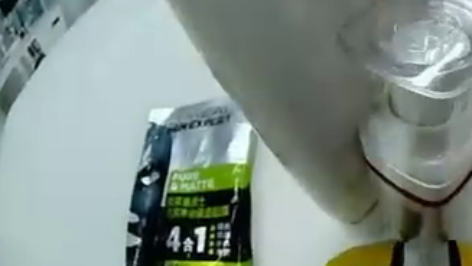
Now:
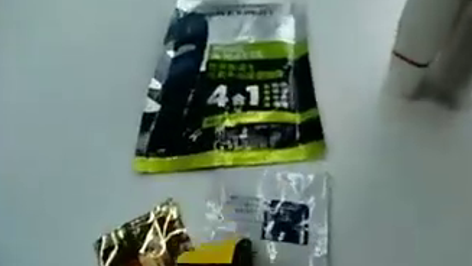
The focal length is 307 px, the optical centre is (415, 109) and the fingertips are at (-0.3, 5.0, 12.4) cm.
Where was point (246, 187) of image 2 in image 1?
out of view
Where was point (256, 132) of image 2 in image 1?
out of view
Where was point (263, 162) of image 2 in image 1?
out of view
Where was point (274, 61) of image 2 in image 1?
[223, 193]
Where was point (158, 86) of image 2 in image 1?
[135, 218]
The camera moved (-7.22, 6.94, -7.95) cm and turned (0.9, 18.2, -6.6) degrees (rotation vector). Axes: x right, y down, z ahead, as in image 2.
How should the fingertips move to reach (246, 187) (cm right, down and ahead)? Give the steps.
Match in image 1: out of view, so can't triangulate
Depth ≈ 13.3 cm
Right of the camera ≈ -8.5 cm
Down from the camera ≈ 3.9 cm
Offset = (right, down, depth) - fingertips = (-8.5, 3.9, 13.3) - (-0.3, 5.0, 12.4) = (-8.2, -1.1, 0.9) cm
If I closed now, would that point be between the fingertips? no
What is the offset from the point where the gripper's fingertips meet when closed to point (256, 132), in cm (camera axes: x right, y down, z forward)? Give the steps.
Match in image 1: out of view, so can't triangulate
Depth ≈ 15.3 cm
Right of the camera ≈ -8.8 cm
Down from the camera ≈ 1.3 cm
Offset = (right, down, depth) - fingertips = (-8.8, 1.3, 15.3) - (-0.3, 5.0, 12.4) = (-8.5, -3.7, 2.9) cm
If I closed now, would that point be between the fingertips? no
